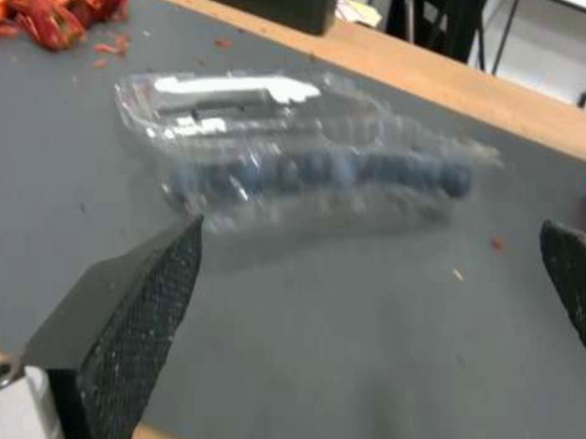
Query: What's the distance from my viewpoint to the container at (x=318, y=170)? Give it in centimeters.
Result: 25.4
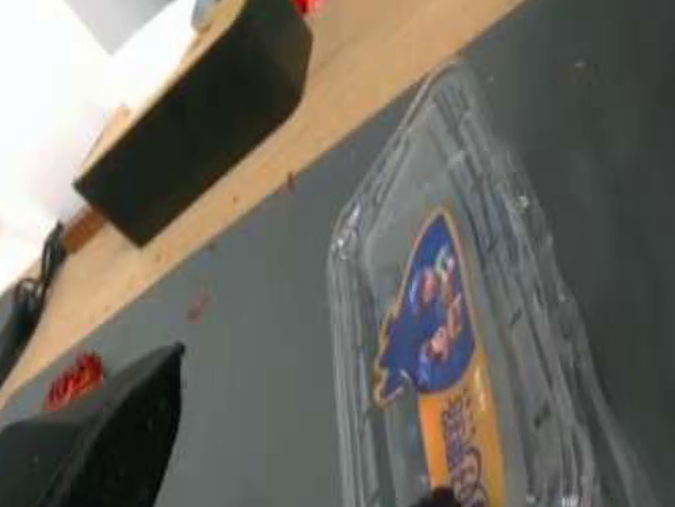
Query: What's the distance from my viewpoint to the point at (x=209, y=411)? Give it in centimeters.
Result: 43.5
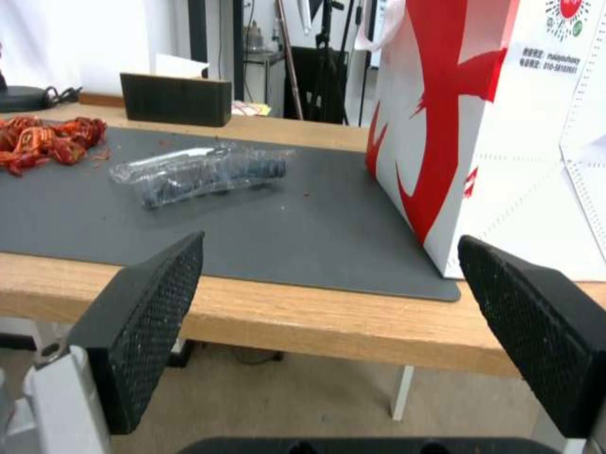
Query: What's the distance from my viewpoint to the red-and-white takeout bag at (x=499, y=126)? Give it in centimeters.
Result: 25.8
